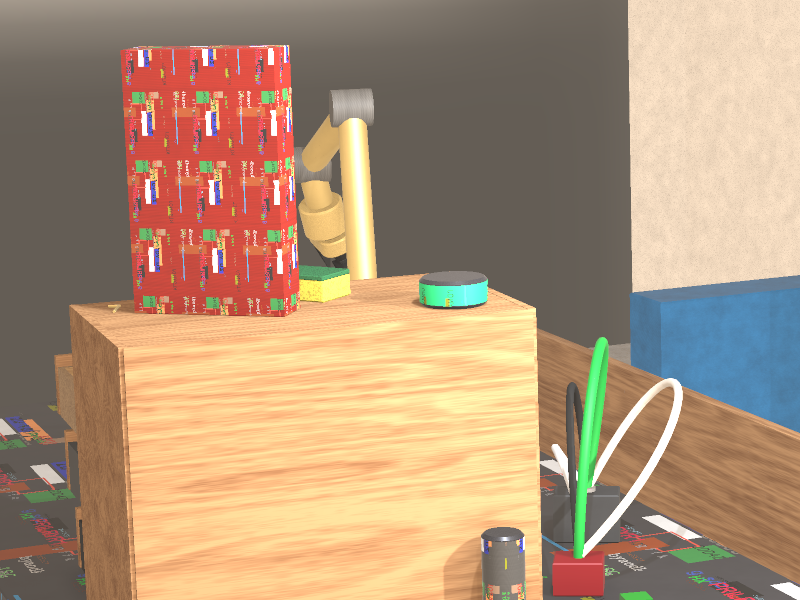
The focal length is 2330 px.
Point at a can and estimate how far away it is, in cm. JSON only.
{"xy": [453, 290], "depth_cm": 284.8}
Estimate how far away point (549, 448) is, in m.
3.965
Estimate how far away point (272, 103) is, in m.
2.798
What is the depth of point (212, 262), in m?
2.859
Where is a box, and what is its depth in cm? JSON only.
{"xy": [211, 180], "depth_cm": 284.0}
